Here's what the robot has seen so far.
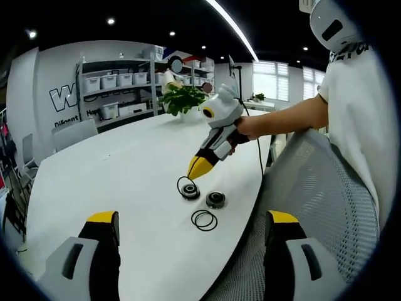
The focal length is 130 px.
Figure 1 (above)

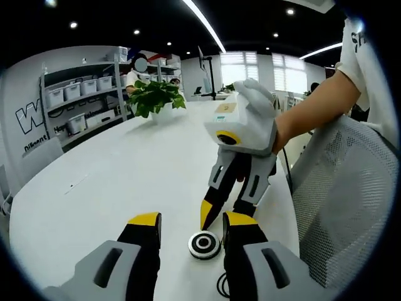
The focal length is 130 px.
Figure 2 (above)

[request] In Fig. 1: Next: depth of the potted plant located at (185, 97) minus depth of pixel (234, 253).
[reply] about 694 mm
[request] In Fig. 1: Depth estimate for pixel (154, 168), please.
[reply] about 417 mm
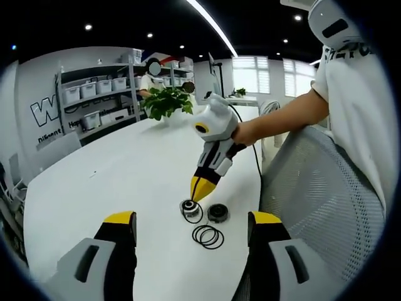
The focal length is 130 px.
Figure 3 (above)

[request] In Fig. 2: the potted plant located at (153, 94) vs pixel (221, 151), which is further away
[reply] the potted plant located at (153, 94)
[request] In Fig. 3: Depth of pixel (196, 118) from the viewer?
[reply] about 236 mm
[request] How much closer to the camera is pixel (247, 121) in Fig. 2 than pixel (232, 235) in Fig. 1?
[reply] 87 mm
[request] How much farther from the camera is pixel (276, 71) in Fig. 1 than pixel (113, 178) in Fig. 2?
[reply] 3626 mm
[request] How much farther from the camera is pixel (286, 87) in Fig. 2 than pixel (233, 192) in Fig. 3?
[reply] 3718 mm
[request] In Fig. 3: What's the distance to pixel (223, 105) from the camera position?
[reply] about 222 mm
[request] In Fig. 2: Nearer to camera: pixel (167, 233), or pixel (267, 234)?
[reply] pixel (267, 234)
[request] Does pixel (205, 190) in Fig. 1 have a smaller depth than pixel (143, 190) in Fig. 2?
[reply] no
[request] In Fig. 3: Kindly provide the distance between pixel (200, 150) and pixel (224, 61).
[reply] about 5837 mm
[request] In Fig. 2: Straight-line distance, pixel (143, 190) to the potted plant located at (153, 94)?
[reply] about 594 mm
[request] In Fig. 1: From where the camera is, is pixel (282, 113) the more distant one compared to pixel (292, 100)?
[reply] no
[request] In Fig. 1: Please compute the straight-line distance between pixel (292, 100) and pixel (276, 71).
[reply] about 1366 mm
